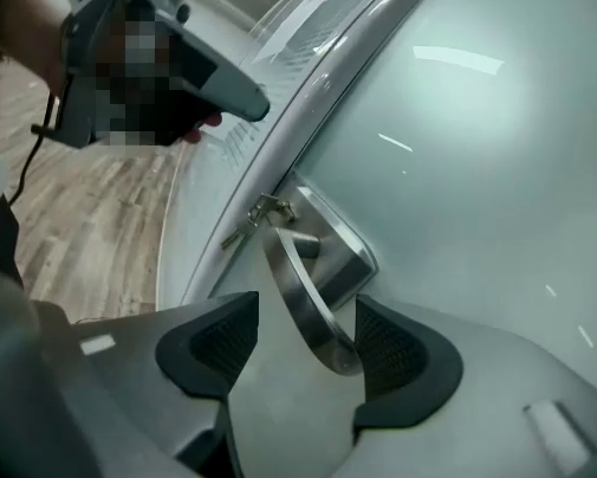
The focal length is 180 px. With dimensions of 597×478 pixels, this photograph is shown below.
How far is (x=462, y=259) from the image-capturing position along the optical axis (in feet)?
0.299

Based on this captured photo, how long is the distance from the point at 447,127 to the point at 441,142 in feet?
0.052

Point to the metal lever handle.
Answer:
[307, 294]

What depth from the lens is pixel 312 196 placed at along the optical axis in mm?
177

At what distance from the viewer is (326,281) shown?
14.3 centimetres

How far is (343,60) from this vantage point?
0.462 feet

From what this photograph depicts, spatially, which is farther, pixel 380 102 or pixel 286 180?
pixel 286 180

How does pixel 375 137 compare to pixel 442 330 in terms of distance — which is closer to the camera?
pixel 442 330

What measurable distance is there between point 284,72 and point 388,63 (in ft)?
0.703

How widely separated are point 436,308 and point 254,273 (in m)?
0.200

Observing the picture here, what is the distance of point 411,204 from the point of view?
0.394 ft

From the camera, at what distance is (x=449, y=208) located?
0.100m

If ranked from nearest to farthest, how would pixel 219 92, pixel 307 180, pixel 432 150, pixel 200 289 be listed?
pixel 219 92
pixel 432 150
pixel 307 180
pixel 200 289

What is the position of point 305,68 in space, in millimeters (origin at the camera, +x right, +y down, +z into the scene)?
(7, -225, 172)

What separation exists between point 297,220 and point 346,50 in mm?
215

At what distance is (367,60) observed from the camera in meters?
0.141

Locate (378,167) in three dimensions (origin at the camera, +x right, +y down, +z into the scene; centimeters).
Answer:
(7.3, -6.4, 14.4)

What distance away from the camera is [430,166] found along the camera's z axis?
110 millimetres
